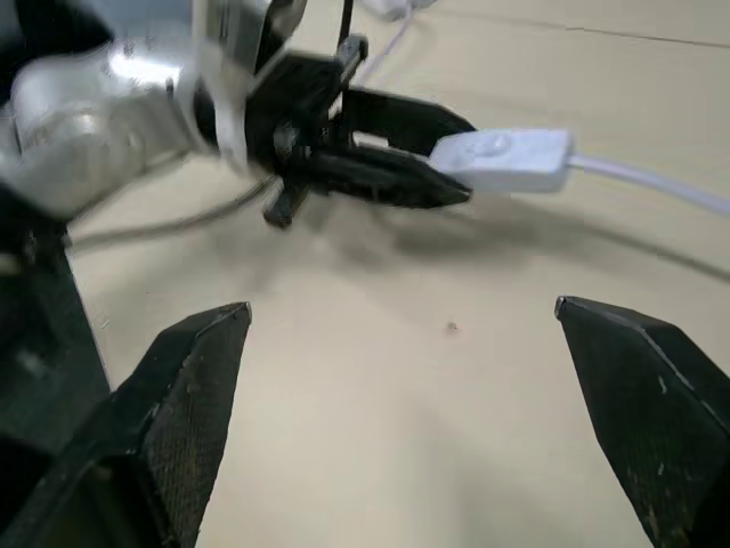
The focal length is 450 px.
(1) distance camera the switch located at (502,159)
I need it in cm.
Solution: 19.1 centimetres
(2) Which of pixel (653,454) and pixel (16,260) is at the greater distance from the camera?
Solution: Pixel (16,260)
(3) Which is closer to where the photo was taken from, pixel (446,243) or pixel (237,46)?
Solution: Pixel (237,46)
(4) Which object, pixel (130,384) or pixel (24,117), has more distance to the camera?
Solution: Pixel (24,117)
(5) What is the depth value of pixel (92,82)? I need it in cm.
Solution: 22.6 centimetres
